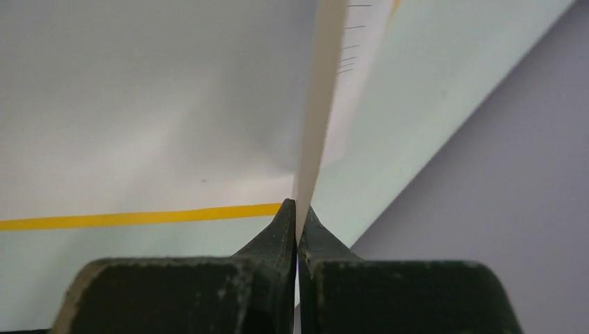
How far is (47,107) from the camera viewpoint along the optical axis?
0.139 m

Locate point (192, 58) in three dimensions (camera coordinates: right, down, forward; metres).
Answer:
(-0.058, -0.060, 0.164)

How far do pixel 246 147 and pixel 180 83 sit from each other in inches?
2.72

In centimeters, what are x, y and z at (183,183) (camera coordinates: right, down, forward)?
(-7.8, 1.0, 20.6)

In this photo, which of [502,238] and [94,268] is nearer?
[94,268]

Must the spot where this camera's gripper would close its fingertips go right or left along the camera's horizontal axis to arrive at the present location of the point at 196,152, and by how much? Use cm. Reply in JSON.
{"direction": "left", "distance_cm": 6.6}

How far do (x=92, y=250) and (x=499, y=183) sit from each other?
475 millimetres

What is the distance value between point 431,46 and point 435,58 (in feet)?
0.063

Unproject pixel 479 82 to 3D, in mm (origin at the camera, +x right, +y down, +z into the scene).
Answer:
(238, -112, 386)

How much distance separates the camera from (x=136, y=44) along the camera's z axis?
0.145 metres

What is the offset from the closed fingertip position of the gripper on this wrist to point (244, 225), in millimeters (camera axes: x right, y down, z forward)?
(-47, 35, 123)

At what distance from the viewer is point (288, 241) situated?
0.089 meters

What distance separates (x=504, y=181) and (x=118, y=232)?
0.462 metres

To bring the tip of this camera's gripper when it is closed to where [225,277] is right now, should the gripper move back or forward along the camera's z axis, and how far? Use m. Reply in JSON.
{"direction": "back", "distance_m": 0.116}

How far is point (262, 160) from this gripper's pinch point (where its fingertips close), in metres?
0.095

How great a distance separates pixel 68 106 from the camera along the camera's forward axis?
143 millimetres

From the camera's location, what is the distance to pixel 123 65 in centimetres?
14.7

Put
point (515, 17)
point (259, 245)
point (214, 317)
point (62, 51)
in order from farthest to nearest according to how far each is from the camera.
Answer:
point (515, 17)
point (62, 51)
point (259, 245)
point (214, 317)

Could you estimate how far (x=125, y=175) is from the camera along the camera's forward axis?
17.9 centimetres

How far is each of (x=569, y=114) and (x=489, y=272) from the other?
510 millimetres

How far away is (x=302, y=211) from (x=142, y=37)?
115 millimetres

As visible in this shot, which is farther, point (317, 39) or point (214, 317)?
point (317, 39)

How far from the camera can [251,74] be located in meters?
0.190

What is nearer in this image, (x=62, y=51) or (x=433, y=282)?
(x=433, y=282)

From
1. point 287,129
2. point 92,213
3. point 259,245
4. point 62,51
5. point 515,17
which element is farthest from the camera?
point 515,17

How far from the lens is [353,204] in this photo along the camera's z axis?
0.380 meters

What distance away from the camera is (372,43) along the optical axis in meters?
0.238
